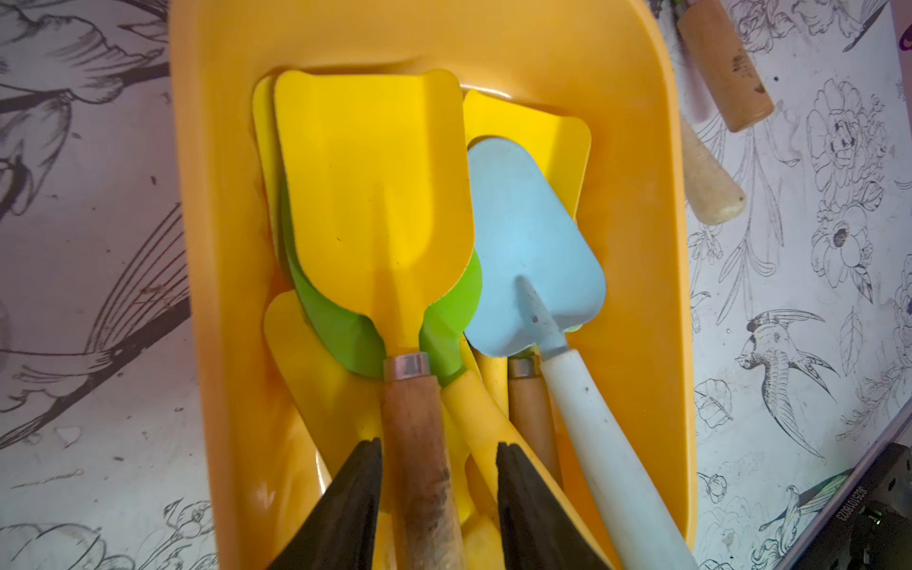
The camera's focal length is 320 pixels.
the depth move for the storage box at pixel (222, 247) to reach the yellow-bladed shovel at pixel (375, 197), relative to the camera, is farther
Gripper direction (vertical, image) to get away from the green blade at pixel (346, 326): down.
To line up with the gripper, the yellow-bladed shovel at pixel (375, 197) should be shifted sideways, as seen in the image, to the right.
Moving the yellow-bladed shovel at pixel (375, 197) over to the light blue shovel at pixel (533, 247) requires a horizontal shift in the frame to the right.
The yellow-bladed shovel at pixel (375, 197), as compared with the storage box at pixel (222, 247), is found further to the right in the image.
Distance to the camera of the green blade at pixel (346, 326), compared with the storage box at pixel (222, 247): farther.
